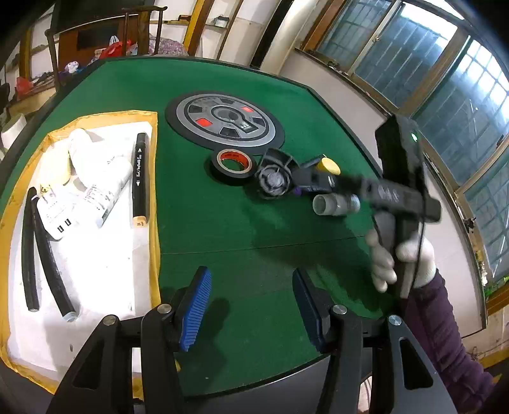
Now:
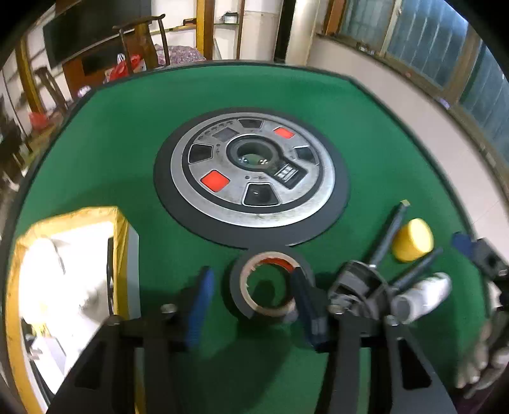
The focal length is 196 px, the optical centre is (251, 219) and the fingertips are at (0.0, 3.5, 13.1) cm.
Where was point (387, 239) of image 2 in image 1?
[307, 164]
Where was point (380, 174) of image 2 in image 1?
[308, 139]
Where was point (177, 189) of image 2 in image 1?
[180, 122]
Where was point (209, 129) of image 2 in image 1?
[201, 99]
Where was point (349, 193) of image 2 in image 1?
[283, 142]
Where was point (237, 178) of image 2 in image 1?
[217, 123]
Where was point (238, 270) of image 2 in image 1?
[215, 154]
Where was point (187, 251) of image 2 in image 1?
[186, 147]
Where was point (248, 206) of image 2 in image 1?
[222, 135]
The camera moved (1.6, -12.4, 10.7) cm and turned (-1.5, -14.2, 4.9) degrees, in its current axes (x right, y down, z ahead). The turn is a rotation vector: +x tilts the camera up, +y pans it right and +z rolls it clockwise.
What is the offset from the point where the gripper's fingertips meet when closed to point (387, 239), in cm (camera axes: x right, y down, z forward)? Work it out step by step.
Same point in image 1: (307, 164)
Lens distortion: too large to triangulate
Depth by eye ≈ 16.1 cm
Right of the camera ≈ 13.6 cm
Down from the camera ≈ 2.0 cm
Offset = (right, down, depth) - fingertips = (13.6, 2.0, 16.1) - (0.0, 3.5, 13.1) = (13.6, -1.5, 3.0) cm
Between the fingers? no
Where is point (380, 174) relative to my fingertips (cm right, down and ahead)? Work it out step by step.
Same point in image 1: (308, 139)
Lens distortion: significant, but it mostly cancels in the depth
Without the rotation = (308, 139) rotated by (1.5, 14.2, -4.9) degrees = (359, 116)
Disparity in y = 116 - 174 = -58 px
Pixels from centre = 116 - 219 = -103 px
Depth = (focal length × move down - pixels from centre × move ahead) / disparity = (196 × (-12.4) - (-103) × 10.7) / (-58) = (-2430.4 - (-1102.1)) / (-58) = -1328.3 / (-58) = 22.9 cm
Right of the camera ≈ 18.3 cm
Down from the camera ≈ -6.4 cm
Offset = (right, down, depth) - fingertips = (18.3, -6.4, 22.9) - (0.0, 3.5, 13.1) = (18.3, -9.9, 9.8) cm
Between the fingers? no
